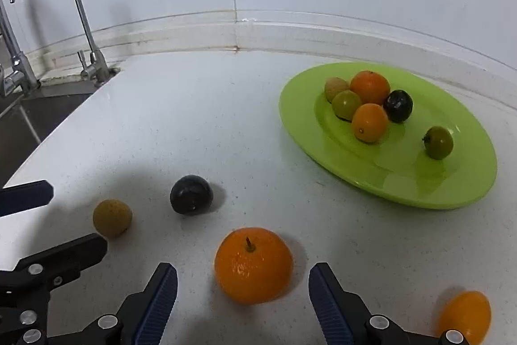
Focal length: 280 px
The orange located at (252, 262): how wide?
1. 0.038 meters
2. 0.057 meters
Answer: 1.
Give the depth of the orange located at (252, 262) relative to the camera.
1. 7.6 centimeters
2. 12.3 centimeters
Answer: 2.
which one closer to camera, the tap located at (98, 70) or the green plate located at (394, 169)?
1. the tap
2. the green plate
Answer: 2.
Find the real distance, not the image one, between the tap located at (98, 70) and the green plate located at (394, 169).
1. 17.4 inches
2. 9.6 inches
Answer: 1.
